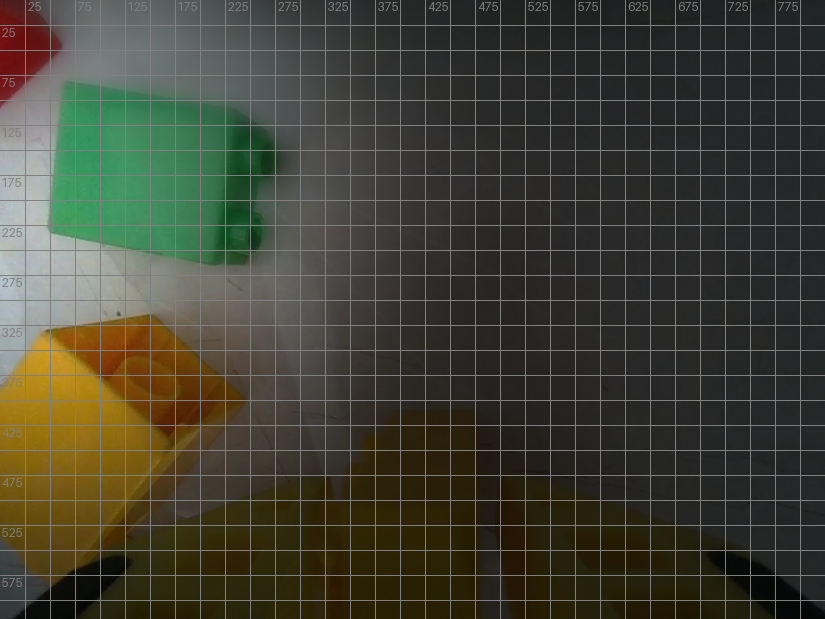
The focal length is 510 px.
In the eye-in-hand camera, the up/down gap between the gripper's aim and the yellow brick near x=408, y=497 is 18 mm up.
